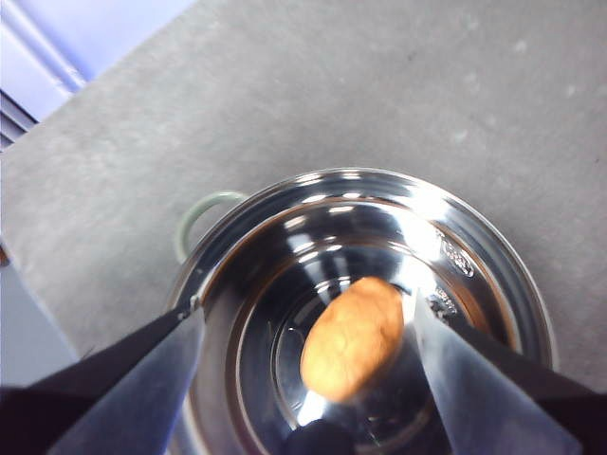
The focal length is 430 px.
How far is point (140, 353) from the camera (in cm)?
9.2
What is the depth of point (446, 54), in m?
0.505
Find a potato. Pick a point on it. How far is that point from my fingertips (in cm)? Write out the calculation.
Where the fingertips would meet: pixel (310, 308), depth: about 13.4 cm
Potato: pixel (353, 337), depth: about 28.5 cm
Ahead = object depth - fingertip depth = 28.5 - 13.4 = 15.1 cm
Right of the fingertips: about 2.8 cm
Down from the fingertips: about 4.9 cm
Total distance = sqrt(ahead^2 + right^2 + down^2) = sqrt(15.1^2 + 2.8^2 + 4.9^2) = 16.1 cm
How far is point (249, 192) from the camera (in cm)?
47.8
